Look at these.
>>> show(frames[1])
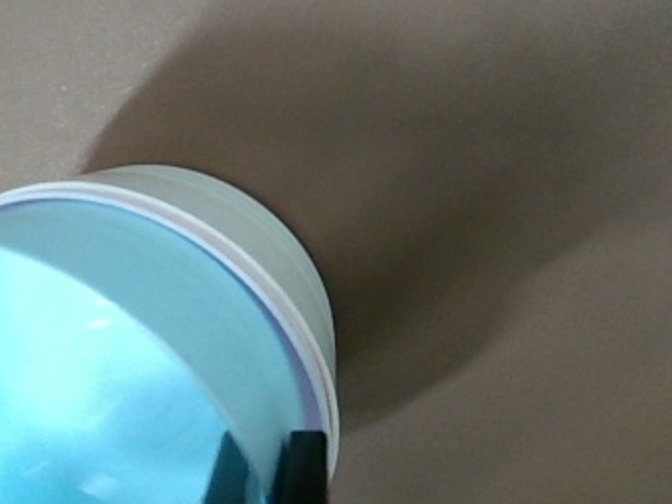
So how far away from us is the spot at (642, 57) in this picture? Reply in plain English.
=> 7.1 in.
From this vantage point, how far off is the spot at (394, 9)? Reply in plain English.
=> Its depth is about 7.4 in.
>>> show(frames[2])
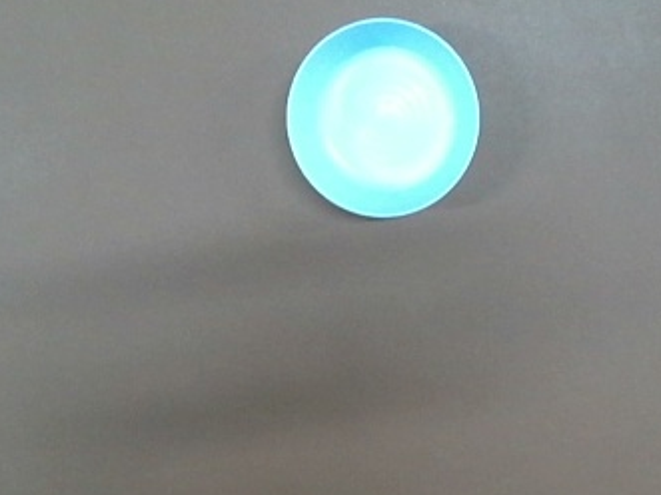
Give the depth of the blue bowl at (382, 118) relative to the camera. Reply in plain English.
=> Estimated at 20.7 in.
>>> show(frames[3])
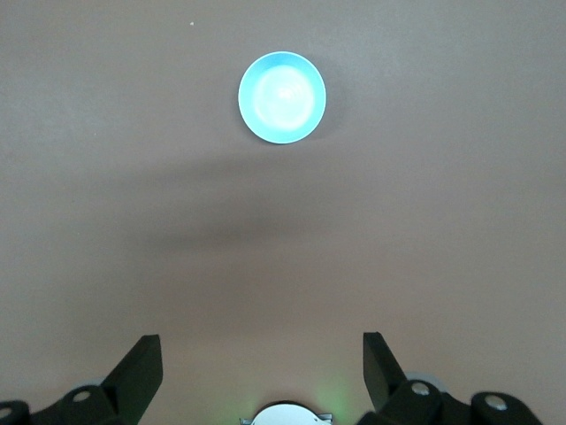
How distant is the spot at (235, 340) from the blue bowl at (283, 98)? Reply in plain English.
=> Somewhere around 17.1 in.
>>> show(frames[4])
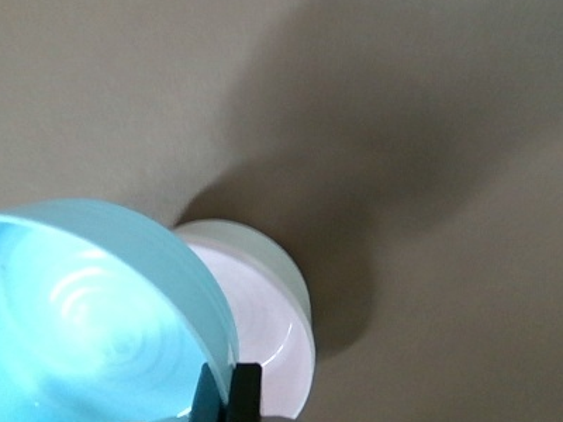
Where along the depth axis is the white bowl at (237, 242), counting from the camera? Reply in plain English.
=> 10.0 in.
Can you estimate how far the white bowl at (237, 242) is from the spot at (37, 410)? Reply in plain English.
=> Close to 4.2 in.
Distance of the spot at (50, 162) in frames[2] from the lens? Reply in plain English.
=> It's about 22.3 in away.
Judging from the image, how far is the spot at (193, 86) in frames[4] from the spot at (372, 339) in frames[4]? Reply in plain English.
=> My estimate is 6.5 in.
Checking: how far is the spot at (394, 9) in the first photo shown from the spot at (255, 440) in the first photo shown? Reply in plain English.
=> Straight line: 4.2 in.
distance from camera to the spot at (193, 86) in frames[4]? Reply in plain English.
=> 10.7 in, roughly.
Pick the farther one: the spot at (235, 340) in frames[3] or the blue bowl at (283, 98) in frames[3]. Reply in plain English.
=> The spot at (235, 340) in frames[3] is deeper.
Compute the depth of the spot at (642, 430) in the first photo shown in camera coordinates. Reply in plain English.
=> I'd say 8.7 in.
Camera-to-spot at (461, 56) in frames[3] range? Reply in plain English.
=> The spot at (461, 56) in frames[3] sits about 18.9 in away.
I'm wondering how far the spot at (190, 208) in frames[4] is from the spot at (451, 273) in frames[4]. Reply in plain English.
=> My estimate is 5.5 in.
